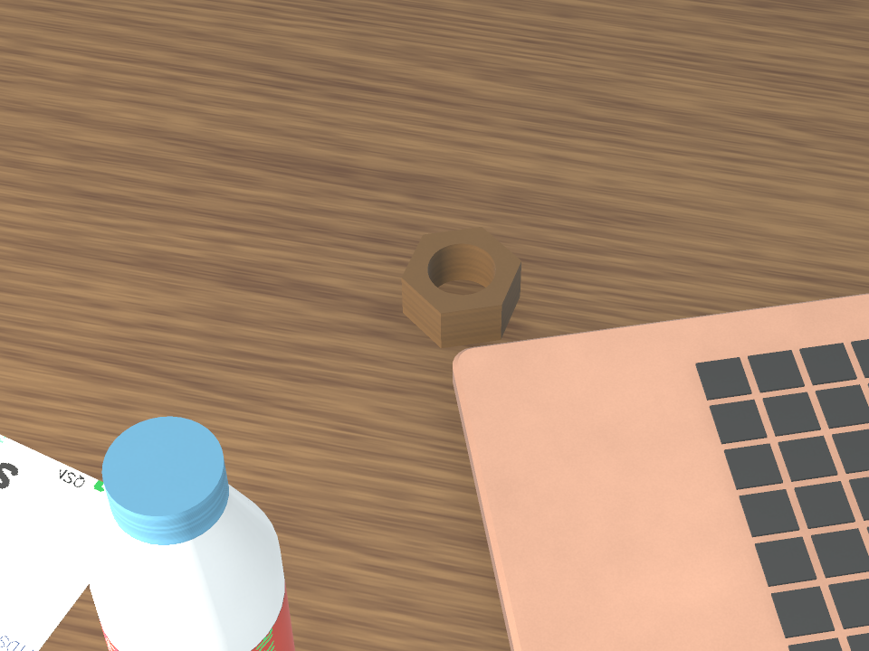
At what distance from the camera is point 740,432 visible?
24.04 inches

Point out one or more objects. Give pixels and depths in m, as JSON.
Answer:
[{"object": "nut", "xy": [461, 263], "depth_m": 0.665}]

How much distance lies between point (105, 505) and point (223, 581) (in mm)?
165

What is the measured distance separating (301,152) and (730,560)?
0.819ft

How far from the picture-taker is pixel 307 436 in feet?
2.059

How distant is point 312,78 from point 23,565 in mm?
252

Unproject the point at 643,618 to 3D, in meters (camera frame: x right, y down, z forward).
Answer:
(0.066, 0.093, 0.566)

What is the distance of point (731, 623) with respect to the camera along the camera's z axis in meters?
0.565

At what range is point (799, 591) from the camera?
1.872 ft

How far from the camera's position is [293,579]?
59.1cm

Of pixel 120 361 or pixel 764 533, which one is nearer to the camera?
pixel 764 533

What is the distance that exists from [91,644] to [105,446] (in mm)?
79

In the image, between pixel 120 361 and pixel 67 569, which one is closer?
pixel 67 569

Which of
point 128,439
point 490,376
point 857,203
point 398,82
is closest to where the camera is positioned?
point 128,439

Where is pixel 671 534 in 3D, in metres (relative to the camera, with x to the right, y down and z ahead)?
(0.078, 0.069, 0.586)

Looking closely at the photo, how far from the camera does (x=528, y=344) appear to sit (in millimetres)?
637

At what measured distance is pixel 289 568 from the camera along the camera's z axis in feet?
1.947

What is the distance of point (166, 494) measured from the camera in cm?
43.5
